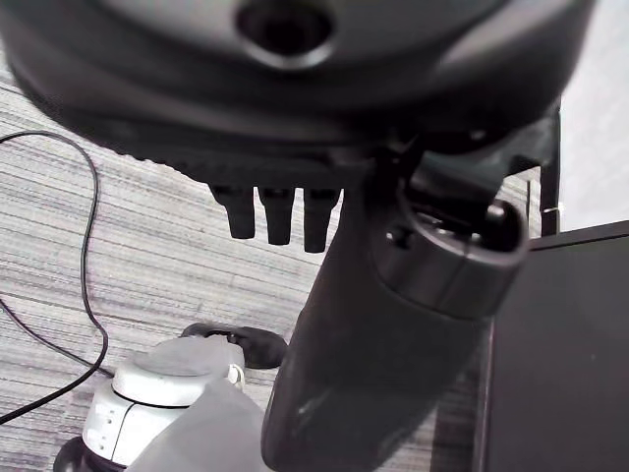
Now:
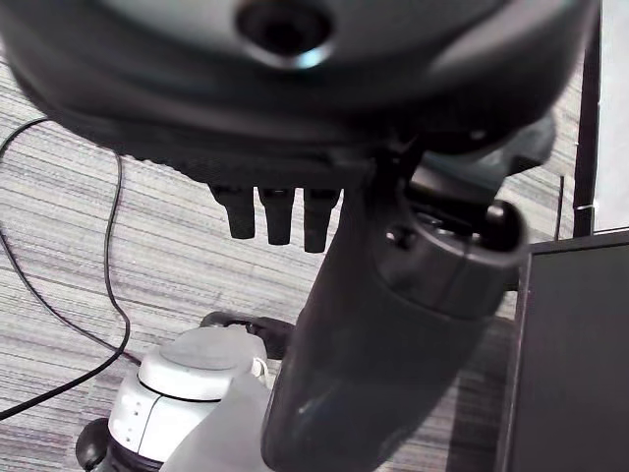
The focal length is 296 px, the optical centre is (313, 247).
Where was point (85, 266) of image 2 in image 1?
[60, 282]
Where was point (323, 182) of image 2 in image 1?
on the gripper
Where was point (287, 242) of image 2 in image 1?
on the gripper
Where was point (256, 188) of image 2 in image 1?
on the gripper
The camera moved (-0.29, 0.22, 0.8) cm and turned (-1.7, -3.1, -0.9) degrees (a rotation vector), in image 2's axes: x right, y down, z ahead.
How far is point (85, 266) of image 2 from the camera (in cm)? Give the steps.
In image 1: (60, 282)
Lens distortion: small
Without the rotation = (60, 282) rotated by (1.7, 3.1, 0.9) degrees = (87, 268)
Shift in x = 87 - 85 = 2 px, too small to triangulate
Depth ~ 45.8 cm
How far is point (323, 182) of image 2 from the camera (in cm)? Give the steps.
In image 1: it moves with the camera, so can't triangulate
Depth ~ 8.2 cm
